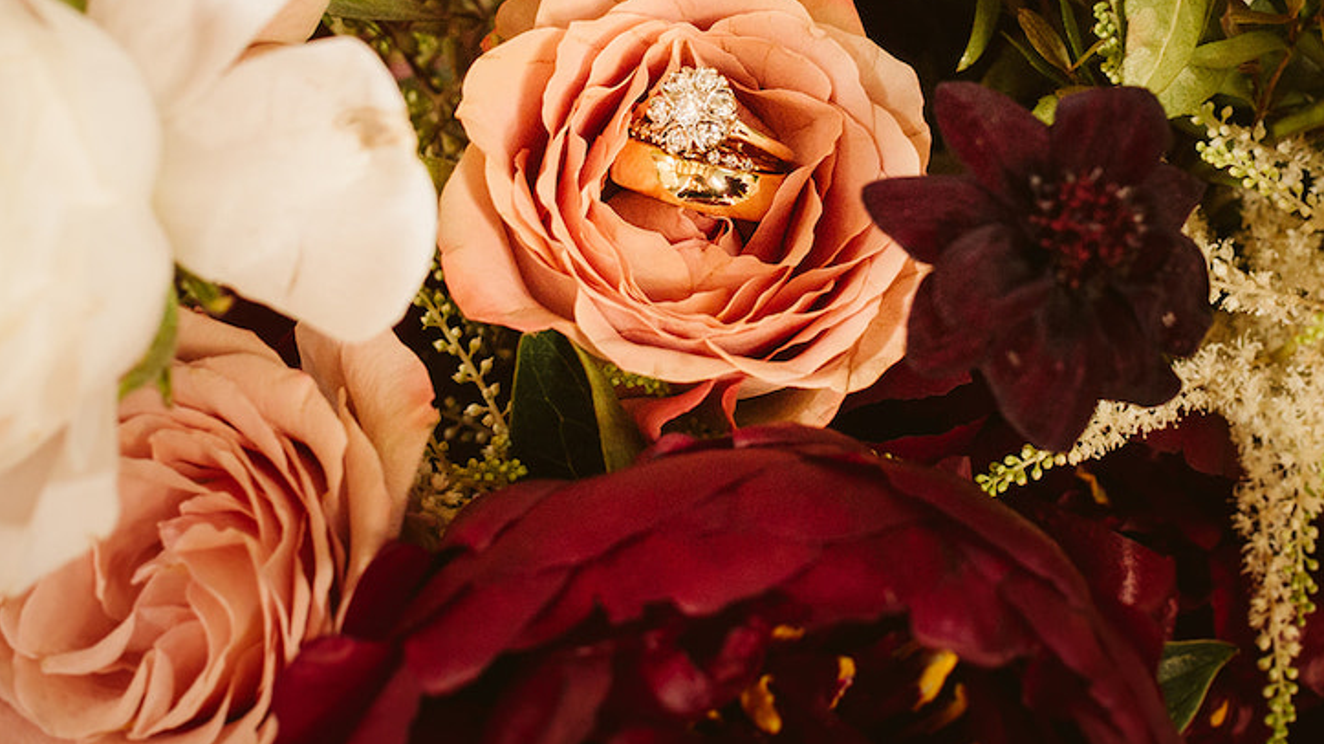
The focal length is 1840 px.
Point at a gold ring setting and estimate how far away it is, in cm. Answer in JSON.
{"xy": [700, 147], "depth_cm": 23.2}
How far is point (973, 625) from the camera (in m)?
0.19
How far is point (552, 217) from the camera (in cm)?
22.6
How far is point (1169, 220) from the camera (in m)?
0.20
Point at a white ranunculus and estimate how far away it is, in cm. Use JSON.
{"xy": [48, 187], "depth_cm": 17.4}
